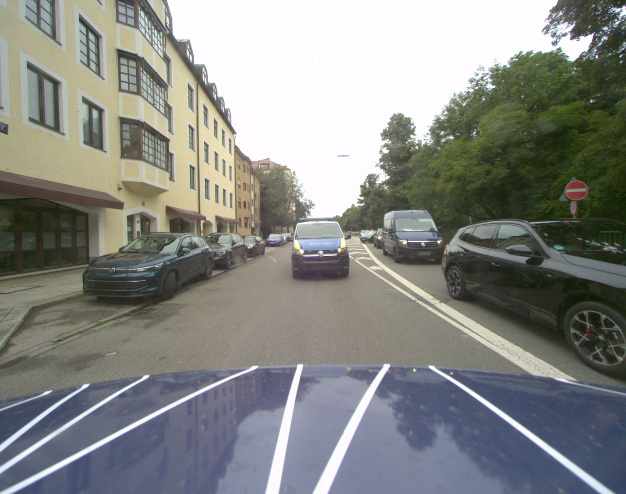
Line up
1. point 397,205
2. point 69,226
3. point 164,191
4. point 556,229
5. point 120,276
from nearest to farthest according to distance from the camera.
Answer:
point 120,276 < point 69,226 < point 164,191 < point 556,229 < point 397,205

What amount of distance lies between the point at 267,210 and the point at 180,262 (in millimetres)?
56728

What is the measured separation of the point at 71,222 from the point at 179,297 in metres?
6.56

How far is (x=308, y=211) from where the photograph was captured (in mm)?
62878

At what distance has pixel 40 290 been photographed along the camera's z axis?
7116mm

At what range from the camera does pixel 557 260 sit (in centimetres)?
444

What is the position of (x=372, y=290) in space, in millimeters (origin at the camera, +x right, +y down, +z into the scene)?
(1589, 1192, 7178)

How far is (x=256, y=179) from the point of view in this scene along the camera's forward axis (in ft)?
160

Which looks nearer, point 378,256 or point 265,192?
point 378,256

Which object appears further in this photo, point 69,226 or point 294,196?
point 294,196

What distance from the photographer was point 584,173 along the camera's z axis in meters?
12.5

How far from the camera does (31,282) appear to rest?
7679mm

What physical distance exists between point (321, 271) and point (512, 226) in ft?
70.6

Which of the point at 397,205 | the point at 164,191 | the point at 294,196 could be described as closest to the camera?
the point at 164,191

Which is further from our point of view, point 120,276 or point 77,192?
point 77,192

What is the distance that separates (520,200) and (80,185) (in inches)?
946

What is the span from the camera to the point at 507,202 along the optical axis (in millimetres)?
21980

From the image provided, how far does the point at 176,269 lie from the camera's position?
667cm

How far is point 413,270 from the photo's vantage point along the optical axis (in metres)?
10.5

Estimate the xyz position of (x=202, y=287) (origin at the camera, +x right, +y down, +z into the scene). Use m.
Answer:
(-3.64, 1.33, 8.27)

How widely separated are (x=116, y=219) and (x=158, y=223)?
11.6ft

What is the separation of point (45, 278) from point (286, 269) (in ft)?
27.5

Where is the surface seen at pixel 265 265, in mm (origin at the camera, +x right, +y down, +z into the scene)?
(-2511, 946, 13377)
